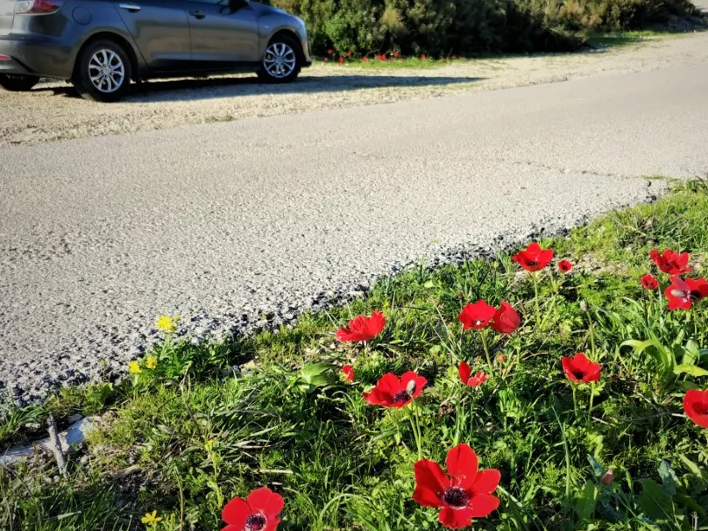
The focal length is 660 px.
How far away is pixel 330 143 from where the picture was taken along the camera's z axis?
5838mm

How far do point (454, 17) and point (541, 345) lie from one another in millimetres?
13481

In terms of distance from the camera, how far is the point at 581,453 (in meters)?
1.88

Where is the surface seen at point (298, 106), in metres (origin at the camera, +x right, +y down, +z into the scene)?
(-0.64, -1.84, 7.63)

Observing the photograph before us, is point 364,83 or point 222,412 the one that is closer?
point 222,412

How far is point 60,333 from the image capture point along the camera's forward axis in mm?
2628

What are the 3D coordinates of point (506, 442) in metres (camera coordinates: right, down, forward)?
(0.44, 0.51, 1.88)

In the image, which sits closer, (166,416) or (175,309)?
(166,416)

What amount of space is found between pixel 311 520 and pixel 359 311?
1165mm

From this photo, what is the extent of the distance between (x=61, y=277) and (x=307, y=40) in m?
7.41

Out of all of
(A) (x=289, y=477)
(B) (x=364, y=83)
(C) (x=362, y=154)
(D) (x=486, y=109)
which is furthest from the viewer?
(B) (x=364, y=83)

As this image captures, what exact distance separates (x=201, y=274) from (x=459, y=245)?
132 centimetres

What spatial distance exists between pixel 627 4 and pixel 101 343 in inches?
958

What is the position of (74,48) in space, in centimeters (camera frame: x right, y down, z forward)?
(-299, -232, 719)

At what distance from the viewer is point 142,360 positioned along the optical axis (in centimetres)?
237

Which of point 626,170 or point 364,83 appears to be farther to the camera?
point 364,83

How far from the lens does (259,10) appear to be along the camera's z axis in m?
9.22

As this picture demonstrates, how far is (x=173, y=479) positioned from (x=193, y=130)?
16.2 feet

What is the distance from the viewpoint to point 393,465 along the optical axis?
187cm

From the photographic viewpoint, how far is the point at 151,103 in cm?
761

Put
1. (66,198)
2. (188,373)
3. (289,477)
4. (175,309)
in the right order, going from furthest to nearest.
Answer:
(66,198)
(175,309)
(188,373)
(289,477)

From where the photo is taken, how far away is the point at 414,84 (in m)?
9.65

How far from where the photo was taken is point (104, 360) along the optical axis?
243cm
